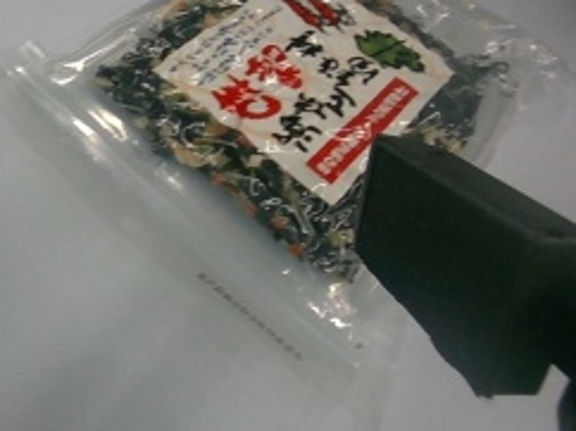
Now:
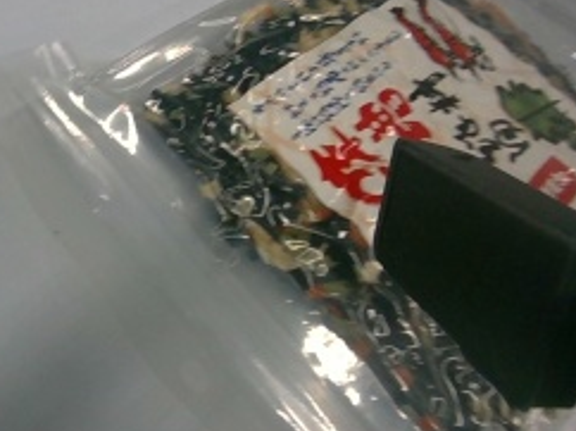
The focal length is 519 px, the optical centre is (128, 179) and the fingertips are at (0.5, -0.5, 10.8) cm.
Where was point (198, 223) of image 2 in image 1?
[136, 145]
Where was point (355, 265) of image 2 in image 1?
[242, 157]
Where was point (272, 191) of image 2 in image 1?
[183, 119]
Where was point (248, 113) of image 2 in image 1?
[167, 72]
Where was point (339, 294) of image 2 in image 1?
[234, 180]
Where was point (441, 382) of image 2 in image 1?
[304, 223]
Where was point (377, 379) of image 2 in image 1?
[261, 227]
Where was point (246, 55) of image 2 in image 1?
[164, 36]
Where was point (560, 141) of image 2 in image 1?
[402, 66]
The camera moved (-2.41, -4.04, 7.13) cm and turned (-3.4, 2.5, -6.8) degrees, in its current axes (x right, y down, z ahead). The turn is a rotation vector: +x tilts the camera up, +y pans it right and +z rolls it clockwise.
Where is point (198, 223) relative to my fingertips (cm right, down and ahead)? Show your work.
Match in image 1: (136, 145)
Lens distortion: small
Corrected for the turn = (136, 145) rotated by (3.4, -2.5, 6.8) degrees = (119, 114)
Disparity in y = 114 - 223 = -109 px
Pixels from centre = 114 - 179 = -65 px
Depth = (focal length * move down - pixels from centre * move ahead) / disparity = (519 * (-4.04) - (-65) * 7.13) / (-109) = (-2096.76 - (-463.45)) / (-109) = -1633.31 / (-109) = 15.0 cm
Right of the camera = (x - centre x) * depth / focal length = (198 - 128) * 15.0 / 519 = 2.0 cm
Down from the camera = (y - centre y) * depth / focal length = (223 - 179) * 15.0 / 519 = 1.3 cm
From the fingertips = (right, down, depth) - fingertips = (2.0, 1.3, 15.0) - (0.5, -0.5, 10.8) = (1.5, 1.8, 4.2) cm
Between the fingers? no
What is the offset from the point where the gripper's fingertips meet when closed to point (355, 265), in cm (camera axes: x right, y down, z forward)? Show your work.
Match in image 1: (242, 157)
Lens distortion: small
Corrected for the turn = (242, 157) rotated by (3.4, -2.5, 6.8) degrees = (222, 139)
Disparity in x = 222 - 355 = -133 px
Pixels from centre = 222 - 128 = 94 px
Depth = (focal length * move right - pixels from centre * move ahead) / disparity = (519 * (-2.41) - 94 * 7.13) / (-133) = (-1250.79 - 670.22) / (-133) = -1921.01 / (-133) = 14.4 cm
Right of the camera = (x - centre x) * depth / focal length = (355 - 128) * 14.4 / 519 = 6.3 cm
Down from the camera = (y - centre y) * depth / focal length = (265 - 179) * 14.4 / 519 = 2.4 cm
From the fingertips = (right, down, depth) - fingertips = (6.3, 2.4, 14.4) - (0.5, -0.5, 10.8) = (5.8, 2.9, 3.6) cm
Between the fingers? no
